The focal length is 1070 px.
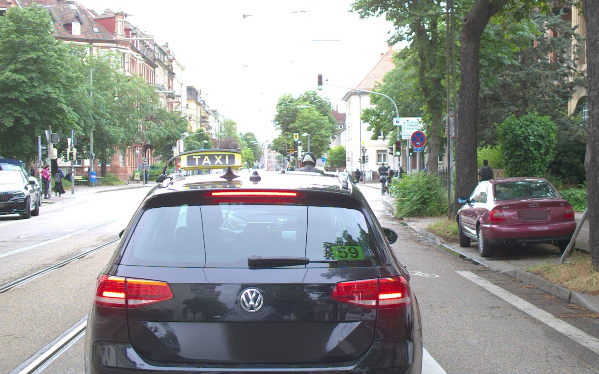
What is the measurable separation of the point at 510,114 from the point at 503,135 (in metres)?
2.97

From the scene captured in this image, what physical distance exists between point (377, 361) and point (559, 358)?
442 centimetres

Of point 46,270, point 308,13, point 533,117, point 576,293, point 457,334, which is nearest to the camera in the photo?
point 457,334

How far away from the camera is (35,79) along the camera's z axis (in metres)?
74.6

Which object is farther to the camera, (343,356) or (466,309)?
(466,309)

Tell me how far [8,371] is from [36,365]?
0.41 meters

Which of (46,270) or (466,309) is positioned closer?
(466,309)

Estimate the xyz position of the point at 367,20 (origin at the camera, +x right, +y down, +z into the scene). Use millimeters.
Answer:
(2505, -5770, 38013)

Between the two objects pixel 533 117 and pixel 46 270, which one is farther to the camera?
pixel 533 117

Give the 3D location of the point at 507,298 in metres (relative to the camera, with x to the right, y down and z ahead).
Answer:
(2.63, 1.43, 13.36)

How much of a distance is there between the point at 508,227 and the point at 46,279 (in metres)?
8.21

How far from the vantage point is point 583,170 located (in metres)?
42.2

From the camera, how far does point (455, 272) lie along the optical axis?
16.7 meters

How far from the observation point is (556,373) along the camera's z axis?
8309 millimetres

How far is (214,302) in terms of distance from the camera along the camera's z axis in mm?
4983

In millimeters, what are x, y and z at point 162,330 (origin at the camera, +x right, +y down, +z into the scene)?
(-624, 678, 4946)

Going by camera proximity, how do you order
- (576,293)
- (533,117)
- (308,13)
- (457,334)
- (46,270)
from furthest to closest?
(533,117) > (308,13) > (46,270) > (576,293) > (457,334)

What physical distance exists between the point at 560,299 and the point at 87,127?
222 feet

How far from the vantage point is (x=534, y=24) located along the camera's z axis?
35.7 meters

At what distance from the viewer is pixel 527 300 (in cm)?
1309

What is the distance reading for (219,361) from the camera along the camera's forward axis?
493 centimetres

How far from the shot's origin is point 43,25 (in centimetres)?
7950

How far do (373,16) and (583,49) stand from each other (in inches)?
483
